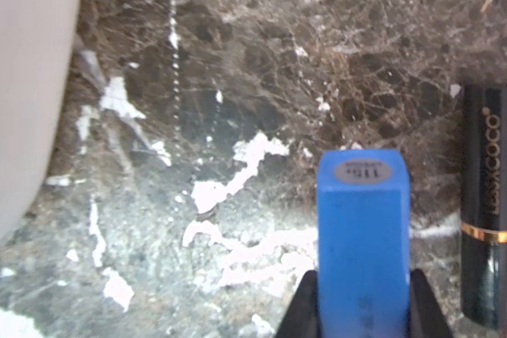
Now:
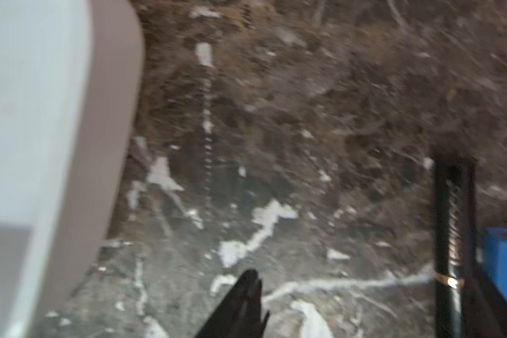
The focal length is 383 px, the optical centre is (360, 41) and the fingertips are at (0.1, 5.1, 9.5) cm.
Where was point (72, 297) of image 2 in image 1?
[13, 244]
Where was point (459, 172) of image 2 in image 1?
[499, 97]
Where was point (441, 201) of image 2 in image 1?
[472, 136]
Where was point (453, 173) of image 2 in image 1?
[491, 99]
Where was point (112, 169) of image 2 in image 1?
[50, 89]
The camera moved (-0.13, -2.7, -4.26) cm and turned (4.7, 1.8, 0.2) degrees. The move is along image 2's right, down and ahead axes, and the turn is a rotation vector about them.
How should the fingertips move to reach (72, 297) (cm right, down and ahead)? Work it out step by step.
In image 1: (13, 244)
Lens distortion: small
Without the rotation = (13, 244) rotated by (-4.7, -1.8, -0.2) degrees = (-27, 295)
Shift in x = -27 − 72 = -99 px
Pixels from centre = -27 − 360 = -387 px
Depth = (focal length × move right − pixels from centre × move ahead) / shift = (383 × (-0.13) − (-387) × (-4.26)) / (-99) = (-49.79 − 1648.62) / (-99) = -1698.41 / (-99) = 17.2 cm
Right of the camera ≈ -13.0 cm
Down from the camera ≈ 10.7 cm
From the fingertips = (right, down, depth) − fingertips = (-13.0, 10.7, 17.2) − (0.1, 5.1, 9.5) = (-13.1, 5.6, 7.7) cm
Between the fingers? no
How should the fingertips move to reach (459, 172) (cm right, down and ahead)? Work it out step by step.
In image 1: (499, 97)
Lens distortion: small, but non-square pixels can throw off triangulation
Depth ≈ 17.7 cm
Right of the camera ≈ 4.6 cm
Down from the camera ≈ 5.6 cm
From the fingertips = (right, down, depth) − fingertips = (4.6, 5.6, 17.7) − (0.1, 5.1, 9.5) = (4.5, 0.5, 8.2) cm
Between the fingers? no
